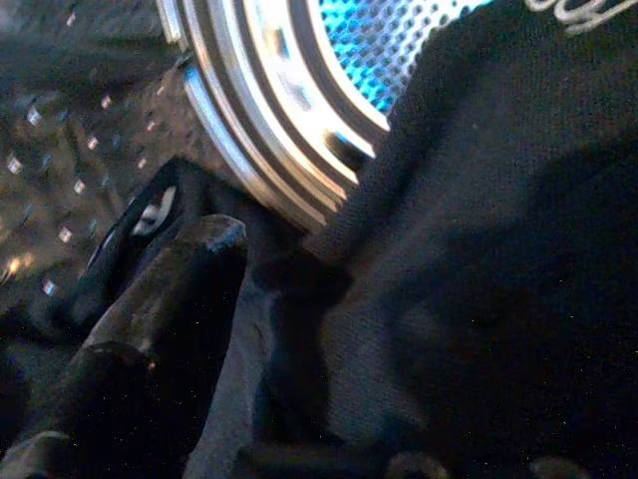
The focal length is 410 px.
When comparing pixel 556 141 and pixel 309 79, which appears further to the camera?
pixel 309 79

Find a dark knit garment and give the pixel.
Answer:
(497,250)

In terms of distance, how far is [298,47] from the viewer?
1.413 feet

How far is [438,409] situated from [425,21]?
0.413 m

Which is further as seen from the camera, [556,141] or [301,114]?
[301,114]

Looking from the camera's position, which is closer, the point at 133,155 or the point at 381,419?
the point at 381,419

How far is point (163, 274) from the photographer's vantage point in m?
0.066

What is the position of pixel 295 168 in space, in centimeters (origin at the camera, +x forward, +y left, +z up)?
(44.9, 1.8, 6.8)

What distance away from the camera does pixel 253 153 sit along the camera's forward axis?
1.444ft

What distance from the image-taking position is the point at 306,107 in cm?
44.8

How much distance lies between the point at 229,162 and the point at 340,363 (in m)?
0.374

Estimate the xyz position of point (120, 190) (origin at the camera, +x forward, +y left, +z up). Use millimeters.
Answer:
(355, 169, 34)

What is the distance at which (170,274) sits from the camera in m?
0.066

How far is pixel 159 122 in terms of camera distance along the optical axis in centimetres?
40.3

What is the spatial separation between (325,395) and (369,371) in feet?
0.042

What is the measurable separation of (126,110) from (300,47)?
0.189 meters

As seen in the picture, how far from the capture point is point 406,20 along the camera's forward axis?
40.2 centimetres

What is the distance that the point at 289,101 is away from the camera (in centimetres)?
44.5
